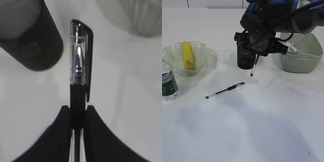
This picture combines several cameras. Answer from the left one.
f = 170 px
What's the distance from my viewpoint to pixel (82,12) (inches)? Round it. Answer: Its depth is about 12 inches.
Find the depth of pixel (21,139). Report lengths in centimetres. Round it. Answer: The depth is 27 centimetres.
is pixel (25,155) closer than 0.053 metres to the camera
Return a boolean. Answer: False
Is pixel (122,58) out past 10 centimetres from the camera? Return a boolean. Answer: True
